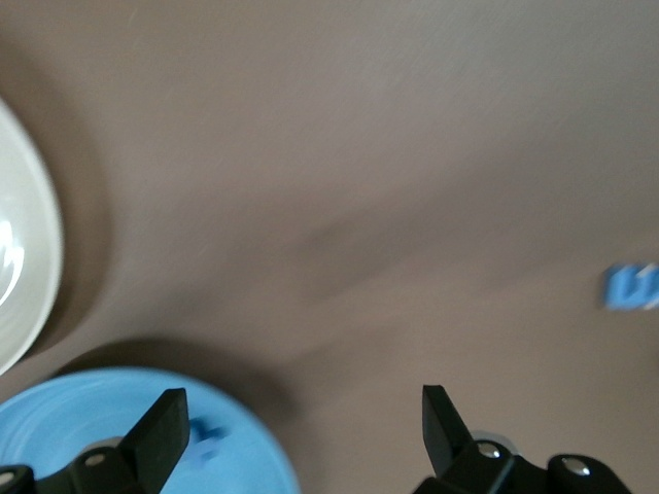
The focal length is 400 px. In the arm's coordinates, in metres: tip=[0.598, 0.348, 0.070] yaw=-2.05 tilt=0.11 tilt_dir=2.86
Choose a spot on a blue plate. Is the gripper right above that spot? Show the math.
Blue plate: pixel (67, 414)
Spot straight below the gripper: (309, 320)
Offset right in the picture ≈ -0.144 m
Offset up in the picture ≈ -0.050 m
Picture right, in the arm's axes = (cos(yaw), sin(yaw)) = (cos(-2.05), sin(-2.05)) = (-0.461, -0.887)
Picture up, in the arm's axes = (-sin(yaw), cos(yaw)) = (0.887, -0.461)
Move = offset right * picture right + offset up * picture up = -0.144 * (-0.461, -0.887) + (-0.050) * (0.887, -0.461) = (0.022, 0.151) m
New position = tip + move = (0.598, 0.348) + (0.022, 0.151) = (0.620, 0.499) m
Length of the move = sqrt(0.022^2 + 0.151^2) = 0.153 m
Lined up (within 0.02 m)? 0.153 >= 0.02, so no
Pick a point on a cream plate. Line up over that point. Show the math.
Cream plate: pixel (31, 223)
Spot straight below the gripper: (309, 320)
Offset right in the picture ≈ -0.145 m
Offset up in the picture ≈ 0.063 m
Picture right, in the arm's axes = (cos(yaw), sin(yaw)) = (cos(-2.05), sin(-2.05)) = (-0.461, -0.887)
Picture up, in the arm's axes = (-sin(yaw), cos(yaw)) = (0.887, -0.461)
Move = offset right * picture right + offset up * picture up = -0.145 * (-0.461, -0.887) + 0.063 * (0.887, -0.461) = (0.123, 0.100) m
New position = tip + move = (0.598, 0.348) + (0.123, 0.100) = (0.721, 0.448) m
Length of the move = sqrt(0.123^2 + 0.100^2) = 0.159 m
Already lined up (within 0.02 m)? 0.159 >= 0.02, so no
